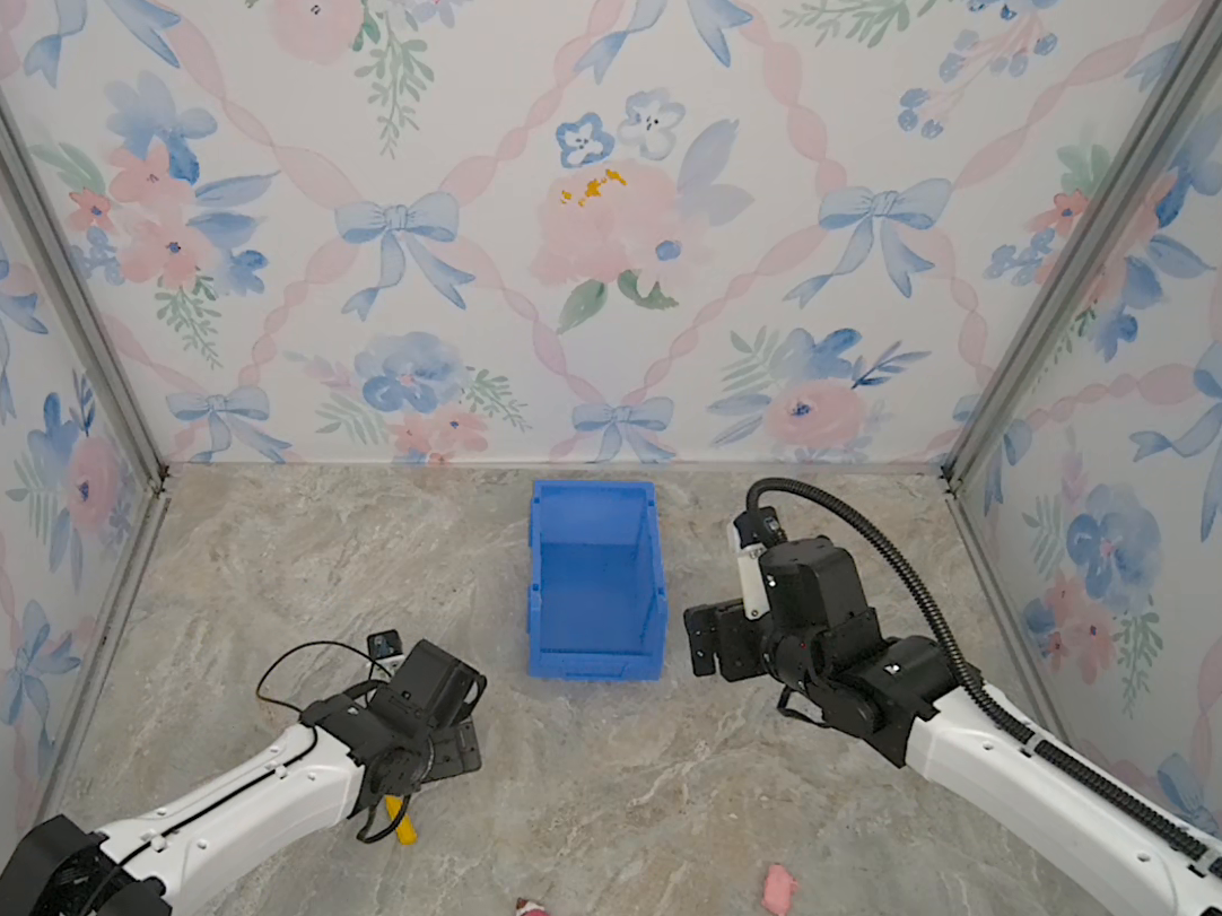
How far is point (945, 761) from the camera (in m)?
0.54
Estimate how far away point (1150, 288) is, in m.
0.90
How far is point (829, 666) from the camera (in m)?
0.61
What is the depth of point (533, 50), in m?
0.84
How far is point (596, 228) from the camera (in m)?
0.98
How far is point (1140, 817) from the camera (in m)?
0.47
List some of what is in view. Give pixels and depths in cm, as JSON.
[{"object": "blue plastic bin", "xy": [581, 533], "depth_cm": 111.2}, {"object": "small pink eraser block", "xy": [779, 888], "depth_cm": 83.7}]
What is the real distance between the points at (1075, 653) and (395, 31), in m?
1.04
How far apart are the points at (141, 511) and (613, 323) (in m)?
0.73
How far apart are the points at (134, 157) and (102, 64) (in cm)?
9.3
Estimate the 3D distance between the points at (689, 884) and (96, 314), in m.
0.96
